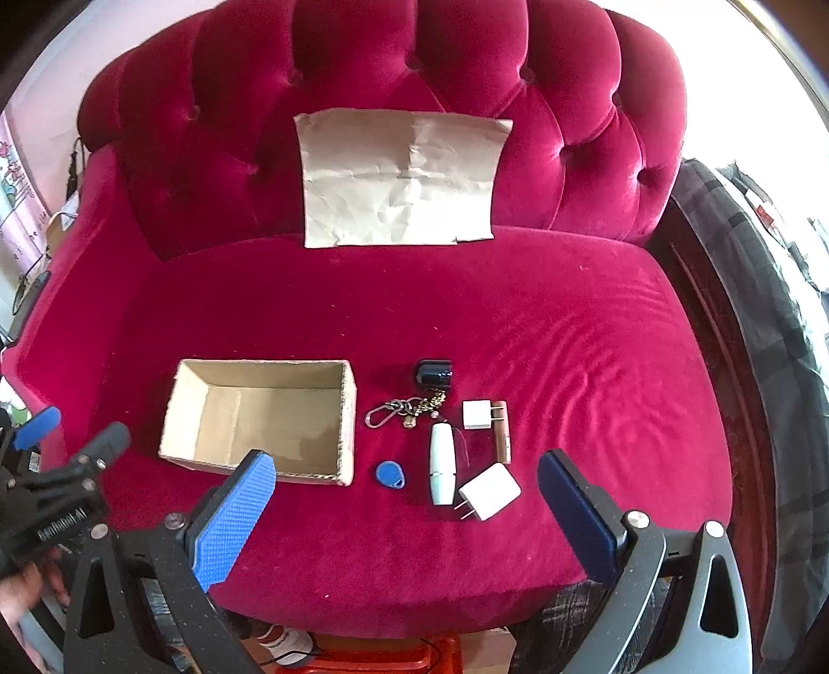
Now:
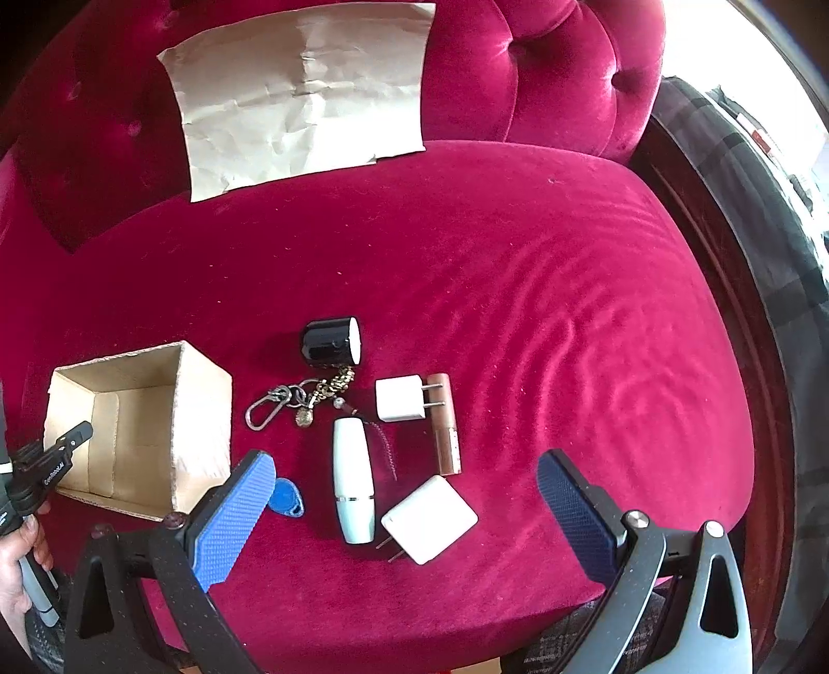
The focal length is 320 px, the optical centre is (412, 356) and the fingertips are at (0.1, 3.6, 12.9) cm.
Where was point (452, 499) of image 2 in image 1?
[506, 477]
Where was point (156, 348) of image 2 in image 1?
[317, 361]
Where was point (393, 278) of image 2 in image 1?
[471, 335]
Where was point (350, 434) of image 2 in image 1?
[443, 433]
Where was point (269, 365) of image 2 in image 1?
[385, 385]
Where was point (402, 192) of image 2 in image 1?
[476, 272]
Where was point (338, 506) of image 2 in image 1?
[431, 479]
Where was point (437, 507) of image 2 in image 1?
[496, 482]
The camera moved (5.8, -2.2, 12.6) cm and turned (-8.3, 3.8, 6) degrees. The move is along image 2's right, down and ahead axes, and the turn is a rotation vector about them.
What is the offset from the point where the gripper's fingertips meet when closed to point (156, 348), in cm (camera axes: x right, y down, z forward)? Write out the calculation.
Same point in image 1: (317, 361)
Lens distortion: too large to triangulate
Depth by eye ≈ 16.9 cm
Right of the camera ≈ -17.9 cm
Down from the camera ≈ -0.5 cm
Offset = (right, down, depth) − fingertips = (-17.9, -0.5, 16.9) − (0.1, 3.6, 12.9) = (-18.0, -4.1, 4.0) cm
Between the fingers? no
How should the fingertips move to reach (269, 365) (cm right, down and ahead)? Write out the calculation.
Same point in image 1: (385, 385)
Lens distortion: too large to triangulate
Depth by eye ≈ 22.8 cm
Right of the camera ≈ -11.0 cm
Down from the camera ≈ 0.7 cm
Offset = (right, down, depth) − fingertips = (-11.0, 0.7, 22.8) − (0.1, 3.6, 12.9) = (-11.1, -2.9, 9.9) cm
Between the fingers? no
